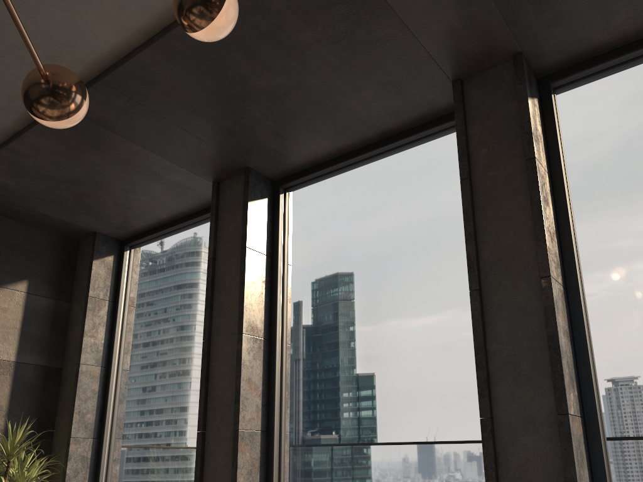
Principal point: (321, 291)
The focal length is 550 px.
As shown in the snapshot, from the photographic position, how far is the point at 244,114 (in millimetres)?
3322

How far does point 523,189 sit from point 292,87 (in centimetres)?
137

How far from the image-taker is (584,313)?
2.61 meters

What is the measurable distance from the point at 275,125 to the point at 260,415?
1832mm

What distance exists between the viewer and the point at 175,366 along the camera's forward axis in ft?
14.3

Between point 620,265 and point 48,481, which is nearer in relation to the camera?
point 620,265

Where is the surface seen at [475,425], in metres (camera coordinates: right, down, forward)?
(0.78, 0.68, 2.81)

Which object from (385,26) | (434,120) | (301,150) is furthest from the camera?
(301,150)

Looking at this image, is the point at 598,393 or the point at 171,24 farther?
the point at 171,24

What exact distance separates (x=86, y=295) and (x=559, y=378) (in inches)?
157

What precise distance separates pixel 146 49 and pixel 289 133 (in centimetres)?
101

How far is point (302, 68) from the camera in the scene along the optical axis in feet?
9.63

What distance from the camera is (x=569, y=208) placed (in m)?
2.77

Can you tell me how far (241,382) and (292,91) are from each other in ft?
5.79

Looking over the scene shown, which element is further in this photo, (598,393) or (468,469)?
(468,469)

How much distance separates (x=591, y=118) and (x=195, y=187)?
271 centimetres

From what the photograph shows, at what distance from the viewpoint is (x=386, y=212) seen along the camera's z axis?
3.46m

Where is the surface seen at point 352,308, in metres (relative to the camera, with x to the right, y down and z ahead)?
(0.19, 0.10, 3.45)

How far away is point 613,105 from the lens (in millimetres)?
2766

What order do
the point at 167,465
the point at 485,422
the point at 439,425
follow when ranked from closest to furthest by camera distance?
the point at 485,422
the point at 439,425
the point at 167,465

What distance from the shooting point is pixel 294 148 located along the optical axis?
3.68m

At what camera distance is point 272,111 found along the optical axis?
3.29m

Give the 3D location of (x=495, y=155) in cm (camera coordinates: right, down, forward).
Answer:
(88, -69, 280)
